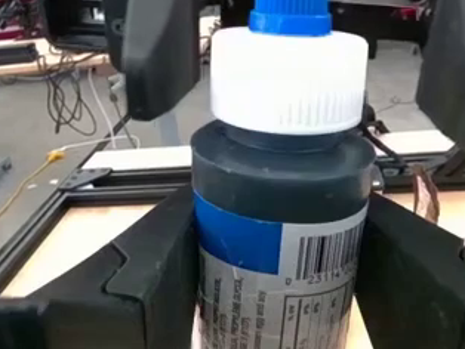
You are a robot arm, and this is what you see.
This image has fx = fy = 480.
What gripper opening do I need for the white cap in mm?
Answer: It's about 16mm across.
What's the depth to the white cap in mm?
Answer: The depth is 77mm.
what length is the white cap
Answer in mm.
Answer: 26mm end to end.
